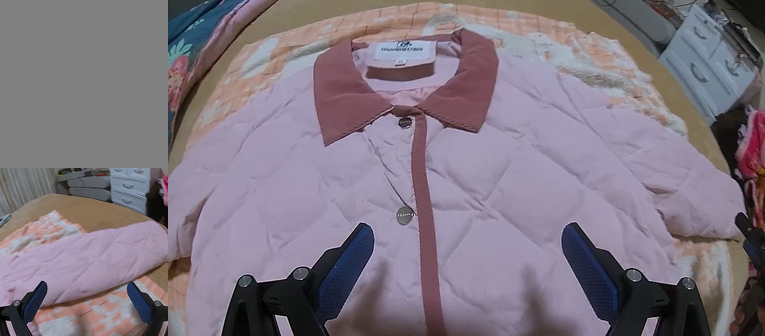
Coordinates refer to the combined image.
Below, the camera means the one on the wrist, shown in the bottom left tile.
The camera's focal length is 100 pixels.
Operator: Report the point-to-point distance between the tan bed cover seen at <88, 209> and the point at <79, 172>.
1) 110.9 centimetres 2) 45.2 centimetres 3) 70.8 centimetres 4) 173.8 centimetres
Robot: 4) 173.8 centimetres
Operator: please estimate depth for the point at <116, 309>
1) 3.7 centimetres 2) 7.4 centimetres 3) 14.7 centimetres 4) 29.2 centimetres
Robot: 3) 14.7 centimetres
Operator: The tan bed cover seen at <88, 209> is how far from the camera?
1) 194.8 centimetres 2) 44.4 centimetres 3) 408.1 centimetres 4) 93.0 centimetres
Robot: 2) 44.4 centimetres
